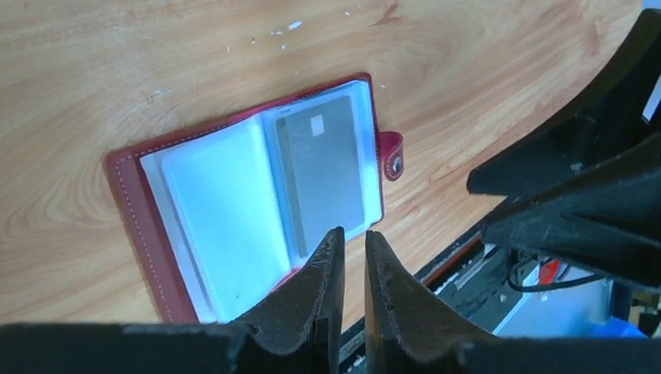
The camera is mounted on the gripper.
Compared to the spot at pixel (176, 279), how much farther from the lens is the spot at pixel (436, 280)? Along the optical axis, the spot at pixel (436, 280) is offset behind the spot at pixel (176, 279) by 18.1 centimeters.
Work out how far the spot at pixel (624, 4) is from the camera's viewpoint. The spot at pixel (624, 4) has a depth from the camera of 55.6 centimeters.
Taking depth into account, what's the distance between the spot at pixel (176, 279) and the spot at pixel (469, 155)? The straight-line distance between the spot at pixel (176, 279) and the spot at pixel (469, 155) is 26.1 centimeters.
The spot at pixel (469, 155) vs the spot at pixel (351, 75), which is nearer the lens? Looking at the spot at pixel (469, 155) and the spot at pixel (351, 75), the camera sits closer to the spot at pixel (351, 75).
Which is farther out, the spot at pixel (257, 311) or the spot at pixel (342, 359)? Comparing how far the spot at pixel (257, 311) and the spot at pixel (342, 359) are from the camera, the farther is the spot at pixel (342, 359).
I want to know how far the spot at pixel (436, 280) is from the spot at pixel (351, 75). The distance separating the spot at pixel (436, 280) and the spot at pixel (351, 75) is roughly 21.7 centimeters.
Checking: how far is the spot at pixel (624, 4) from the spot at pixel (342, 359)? The segment joining the spot at pixel (624, 4) and the spot at pixel (342, 359) has a length of 54.7 centimeters.
